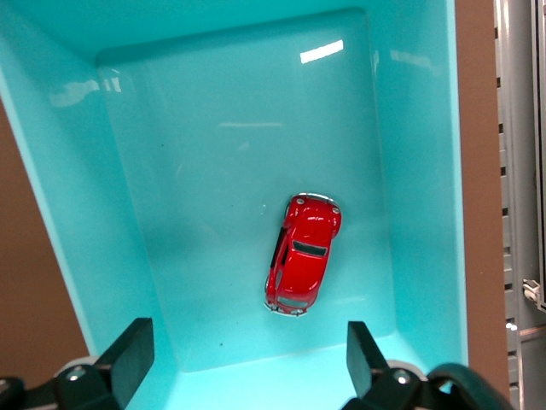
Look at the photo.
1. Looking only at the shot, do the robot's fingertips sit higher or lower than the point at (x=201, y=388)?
Higher
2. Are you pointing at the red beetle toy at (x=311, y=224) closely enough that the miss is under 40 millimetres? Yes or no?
No
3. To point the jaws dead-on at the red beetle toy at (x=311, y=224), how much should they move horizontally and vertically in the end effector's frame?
4.2 centimetres to the right, 3.2 centimetres up
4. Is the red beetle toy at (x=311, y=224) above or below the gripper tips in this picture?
Above
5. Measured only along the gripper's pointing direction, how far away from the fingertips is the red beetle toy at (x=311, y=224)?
11.4 centimetres
